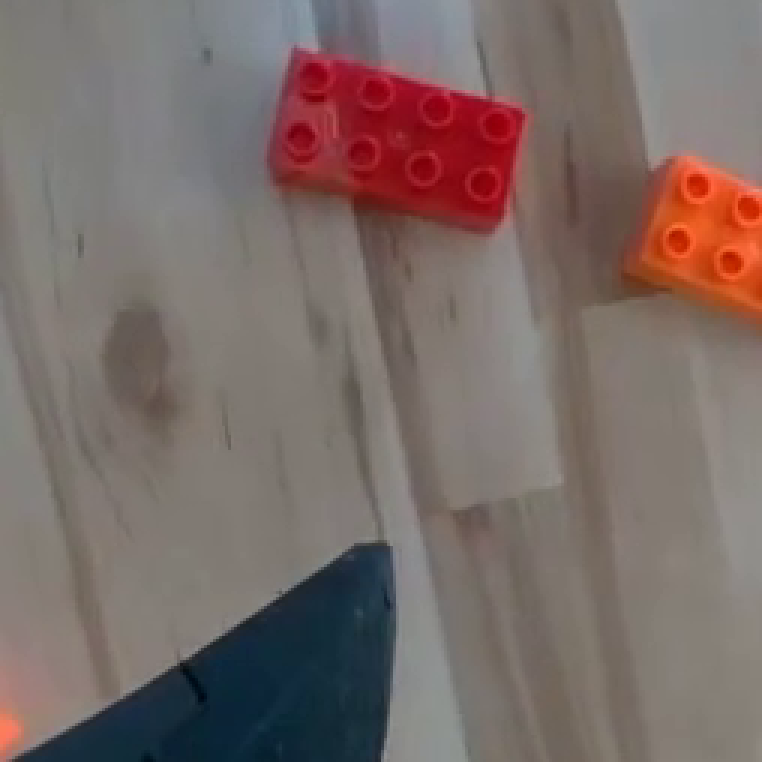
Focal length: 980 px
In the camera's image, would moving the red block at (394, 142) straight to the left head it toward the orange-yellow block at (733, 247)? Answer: No
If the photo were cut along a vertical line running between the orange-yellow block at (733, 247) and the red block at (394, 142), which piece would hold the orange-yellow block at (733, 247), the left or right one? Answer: Right
